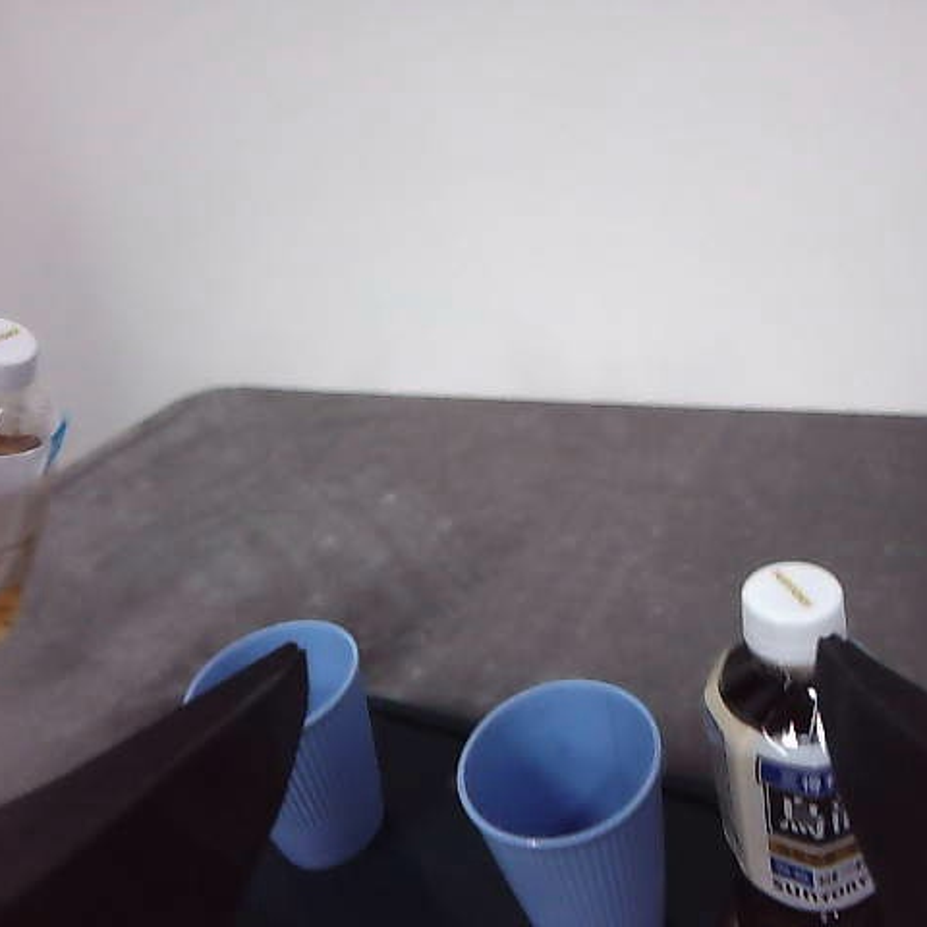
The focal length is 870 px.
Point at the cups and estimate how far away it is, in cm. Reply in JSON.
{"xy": [566, 800], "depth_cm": 40.4}
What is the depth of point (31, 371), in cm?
38.5
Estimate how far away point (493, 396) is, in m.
0.910
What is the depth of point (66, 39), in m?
0.885
